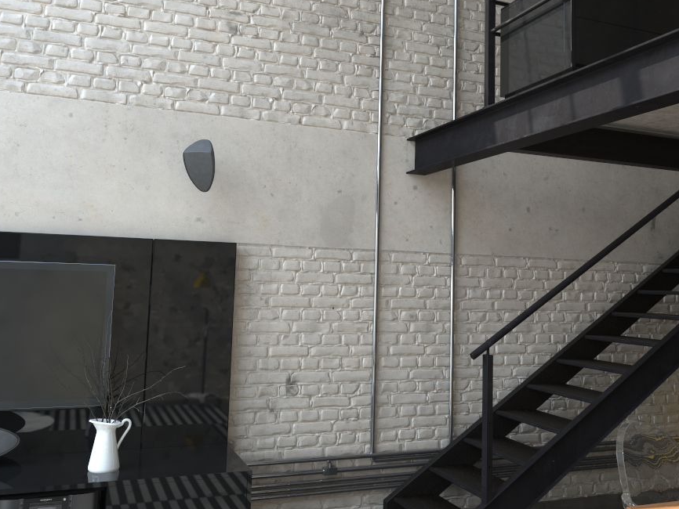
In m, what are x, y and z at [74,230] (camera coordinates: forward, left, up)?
(3.94, 1.50, 0.14)

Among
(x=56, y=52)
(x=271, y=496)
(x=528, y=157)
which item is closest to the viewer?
(x=56, y=52)

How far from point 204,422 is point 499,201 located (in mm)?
2507

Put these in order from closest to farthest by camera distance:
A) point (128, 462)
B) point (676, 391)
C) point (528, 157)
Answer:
point (128, 462), point (528, 157), point (676, 391)

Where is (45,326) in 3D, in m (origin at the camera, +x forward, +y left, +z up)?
(3.74, 1.55, -0.38)

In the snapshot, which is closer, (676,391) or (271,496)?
(271,496)

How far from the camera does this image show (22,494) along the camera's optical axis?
3.29 metres

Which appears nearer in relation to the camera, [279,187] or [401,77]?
[279,187]

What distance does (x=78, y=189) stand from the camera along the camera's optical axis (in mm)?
3958

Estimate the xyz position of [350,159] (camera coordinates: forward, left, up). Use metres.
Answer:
(4.56, -0.07, 0.63)

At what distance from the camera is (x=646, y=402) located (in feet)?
17.7

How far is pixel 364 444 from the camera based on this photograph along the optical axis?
4548 mm

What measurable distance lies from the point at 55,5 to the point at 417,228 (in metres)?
2.62

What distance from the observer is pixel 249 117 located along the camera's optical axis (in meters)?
4.33

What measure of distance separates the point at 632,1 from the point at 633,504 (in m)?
2.38

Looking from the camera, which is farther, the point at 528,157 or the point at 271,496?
the point at 528,157

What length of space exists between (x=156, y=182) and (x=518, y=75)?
7.10 ft

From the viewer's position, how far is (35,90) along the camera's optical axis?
3889mm

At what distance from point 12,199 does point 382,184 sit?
2238mm

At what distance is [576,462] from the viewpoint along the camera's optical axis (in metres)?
4.00

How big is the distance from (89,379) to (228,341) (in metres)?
0.78

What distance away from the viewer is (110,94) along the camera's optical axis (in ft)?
13.2

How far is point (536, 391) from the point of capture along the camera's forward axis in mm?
4759
